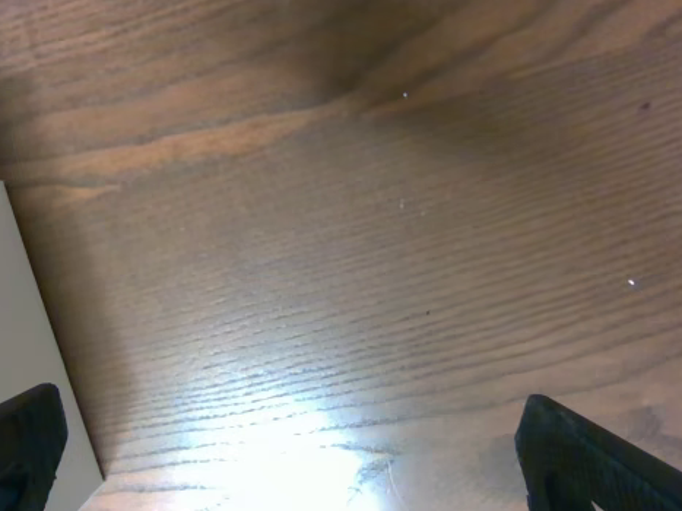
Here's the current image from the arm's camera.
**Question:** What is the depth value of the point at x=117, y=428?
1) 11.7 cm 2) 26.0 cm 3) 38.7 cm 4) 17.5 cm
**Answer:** 2)

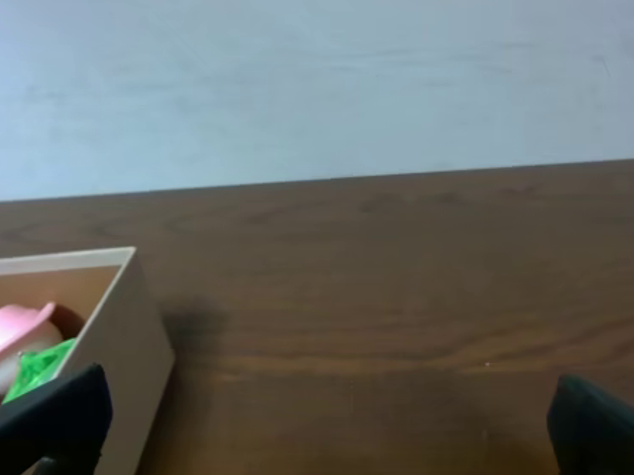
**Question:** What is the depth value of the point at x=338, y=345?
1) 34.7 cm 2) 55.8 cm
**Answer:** 1)

